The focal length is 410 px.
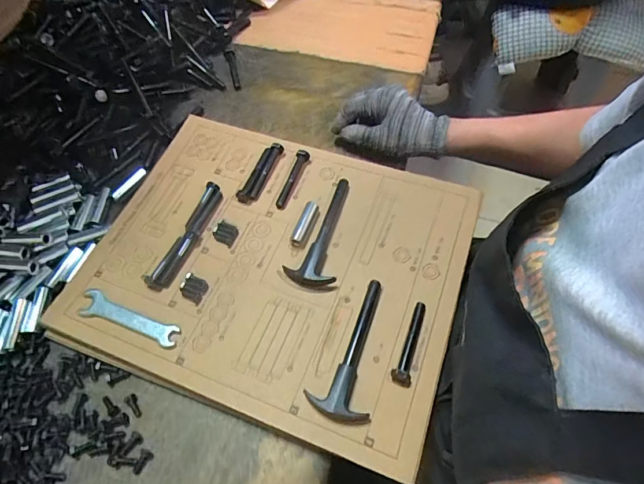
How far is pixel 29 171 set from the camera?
1.514 ft

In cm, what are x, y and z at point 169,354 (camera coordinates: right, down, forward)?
(-13.8, 10.1, 37.5)

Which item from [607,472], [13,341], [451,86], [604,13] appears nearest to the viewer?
[607,472]

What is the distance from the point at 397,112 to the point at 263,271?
0.226m

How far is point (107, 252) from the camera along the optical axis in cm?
42.4

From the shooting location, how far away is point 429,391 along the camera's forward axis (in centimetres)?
35.8

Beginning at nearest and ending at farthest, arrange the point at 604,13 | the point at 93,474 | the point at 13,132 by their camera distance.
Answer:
the point at 93,474, the point at 13,132, the point at 604,13

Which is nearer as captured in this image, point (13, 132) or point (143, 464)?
point (143, 464)

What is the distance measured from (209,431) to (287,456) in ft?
0.235

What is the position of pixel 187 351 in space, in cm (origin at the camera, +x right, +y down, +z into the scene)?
(-12.2, 9.9, 37.8)

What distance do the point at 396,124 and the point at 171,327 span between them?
31.5 centimetres

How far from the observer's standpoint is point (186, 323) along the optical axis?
0.390m

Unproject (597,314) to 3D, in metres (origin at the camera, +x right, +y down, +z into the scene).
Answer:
(0.132, 0.035, 0.199)

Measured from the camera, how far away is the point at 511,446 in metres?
0.216

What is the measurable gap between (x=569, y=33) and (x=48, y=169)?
1058mm

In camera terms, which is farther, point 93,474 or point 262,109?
point 262,109

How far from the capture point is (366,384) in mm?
360

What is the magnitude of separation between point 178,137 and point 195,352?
0.840ft

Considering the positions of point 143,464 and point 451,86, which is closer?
point 143,464

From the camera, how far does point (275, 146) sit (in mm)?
467

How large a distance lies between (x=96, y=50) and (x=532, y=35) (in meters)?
0.917

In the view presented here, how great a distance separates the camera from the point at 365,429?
342mm

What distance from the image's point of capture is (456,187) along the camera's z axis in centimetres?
44.5
